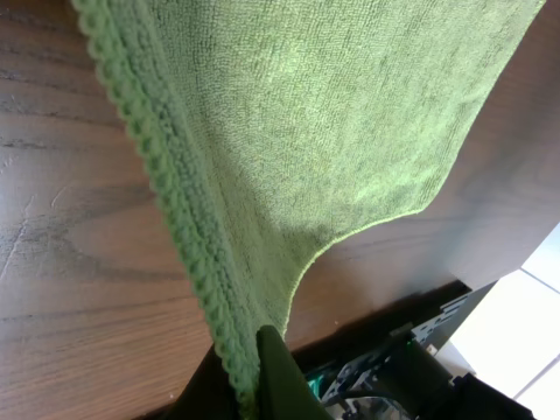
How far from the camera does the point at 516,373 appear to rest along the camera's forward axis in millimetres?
3711

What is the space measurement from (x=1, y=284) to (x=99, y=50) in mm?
101

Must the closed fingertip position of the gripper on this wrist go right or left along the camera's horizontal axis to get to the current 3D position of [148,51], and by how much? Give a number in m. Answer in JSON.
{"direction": "left", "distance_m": 0.021}

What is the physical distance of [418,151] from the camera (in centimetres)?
24.7

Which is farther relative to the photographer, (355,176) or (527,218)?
(527,218)

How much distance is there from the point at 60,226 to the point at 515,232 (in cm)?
63.4

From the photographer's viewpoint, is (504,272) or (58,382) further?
(504,272)

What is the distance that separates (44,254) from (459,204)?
1.156 ft

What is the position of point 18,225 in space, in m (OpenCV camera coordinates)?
(-0.090, 0.005, 0.122)

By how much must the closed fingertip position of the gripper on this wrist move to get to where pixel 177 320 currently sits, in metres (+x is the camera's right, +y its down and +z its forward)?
(-0.048, 0.028, 0.115)

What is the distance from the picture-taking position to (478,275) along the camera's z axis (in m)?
0.631

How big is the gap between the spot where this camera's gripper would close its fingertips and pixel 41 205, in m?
0.086

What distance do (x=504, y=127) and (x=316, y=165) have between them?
0.224 m

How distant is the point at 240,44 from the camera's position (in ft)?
0.403

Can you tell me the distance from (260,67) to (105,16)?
0.202 ft

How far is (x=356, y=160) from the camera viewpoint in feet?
0.680

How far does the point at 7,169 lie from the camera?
0.360 feet

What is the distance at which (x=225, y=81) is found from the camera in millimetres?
128

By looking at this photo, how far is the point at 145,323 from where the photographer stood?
19.4cm

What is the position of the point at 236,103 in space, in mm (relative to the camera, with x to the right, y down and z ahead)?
(-16, -39, 136)

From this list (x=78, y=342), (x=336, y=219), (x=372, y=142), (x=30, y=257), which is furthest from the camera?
(x=336, y=219)

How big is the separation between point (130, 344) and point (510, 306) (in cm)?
430.5

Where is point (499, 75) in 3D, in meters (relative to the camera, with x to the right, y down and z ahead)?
(0.149, -0.092, 0.270)

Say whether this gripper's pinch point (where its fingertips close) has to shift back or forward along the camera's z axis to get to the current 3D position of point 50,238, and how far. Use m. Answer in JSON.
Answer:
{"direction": "forward", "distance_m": 0.038}

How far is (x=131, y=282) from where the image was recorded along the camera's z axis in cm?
17.1

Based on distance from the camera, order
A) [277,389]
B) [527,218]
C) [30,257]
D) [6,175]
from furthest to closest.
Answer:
[527,218], [30,257], [6,175], [277,389]

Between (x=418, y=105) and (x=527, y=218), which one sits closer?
(x=418, y=105)
